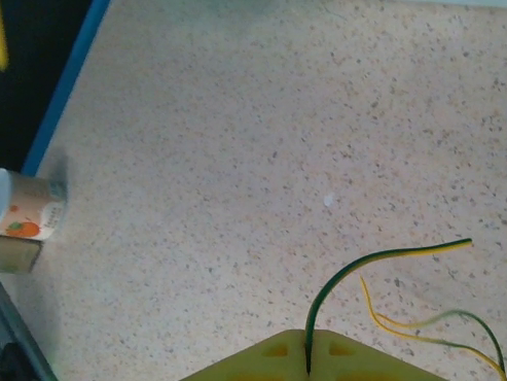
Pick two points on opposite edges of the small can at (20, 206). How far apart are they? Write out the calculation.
True size ≈ 7.0 cm
Edge pixels: (17, 237), (25, 176)
Apparent size = √((25 − 17)² + (237 − 176)²) = 62 px
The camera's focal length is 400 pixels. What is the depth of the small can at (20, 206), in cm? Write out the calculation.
Distance = focal length × true size / apparent size = 400 × 7.0 / 62 = 45.2 cm
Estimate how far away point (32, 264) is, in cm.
48.7
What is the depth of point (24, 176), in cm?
45.6
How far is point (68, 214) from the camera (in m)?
0.469
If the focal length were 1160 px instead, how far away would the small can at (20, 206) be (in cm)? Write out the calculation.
Distance = focal length × true size / apparent size = 1160 × 7.0 / 62 = 131.0 cm
